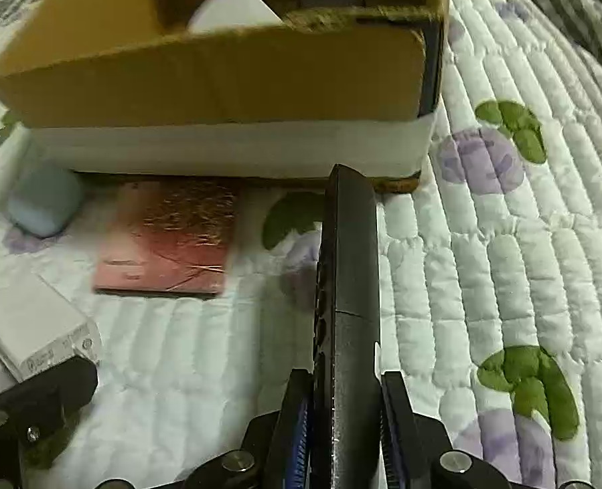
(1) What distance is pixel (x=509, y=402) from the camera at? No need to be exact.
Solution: 14 centimeters.
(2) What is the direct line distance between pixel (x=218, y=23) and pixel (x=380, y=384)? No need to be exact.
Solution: 14 centimeters.
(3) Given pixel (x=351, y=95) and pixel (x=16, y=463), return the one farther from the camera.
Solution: Pixel (x=351, y=95).
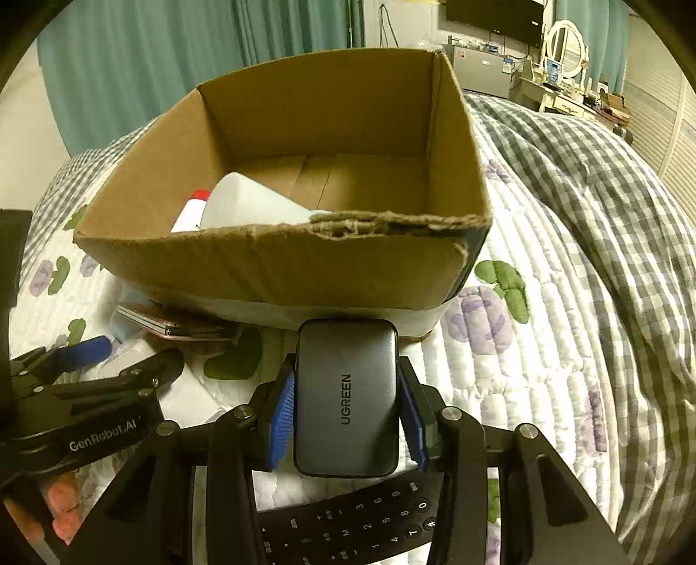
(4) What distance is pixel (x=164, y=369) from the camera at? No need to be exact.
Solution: 12 centimeters.
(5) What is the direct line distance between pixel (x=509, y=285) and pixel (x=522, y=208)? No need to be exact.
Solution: 8 centimeters.
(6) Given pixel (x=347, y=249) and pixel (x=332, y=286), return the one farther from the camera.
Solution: Pixel (x=332, y=286).
